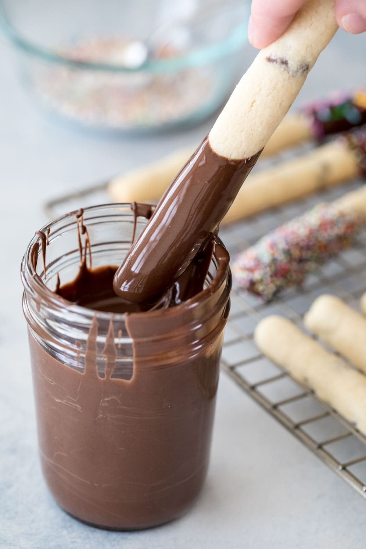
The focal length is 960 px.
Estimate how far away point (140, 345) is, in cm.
31.4
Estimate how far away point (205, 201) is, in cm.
32.3
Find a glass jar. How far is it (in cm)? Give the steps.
Pixel: (124, 395)
Endpoints: (91, 208), (144, 527)
Apparent size = √((144 - 91)² + (527 - 208)²) = 323 px
Physical size ≈ 11.2 cm
Distance from the camera = focal length × physical size / apparent size = 960 × 11.2 / 323 = 33.3 cm
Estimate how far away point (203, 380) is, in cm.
33.7
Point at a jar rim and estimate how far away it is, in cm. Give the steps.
Pixel: (79, 310)
Endpoints: (22, 265), (229, 286)
Apparent size = √((229 - 22)² + (286 - 265)²) = 208 px
Physical size ≈ 6.9 cm
Distance from the camera = focal length × physical size / apparent size = 960 × 6.9 / 208 = 31.8 cm
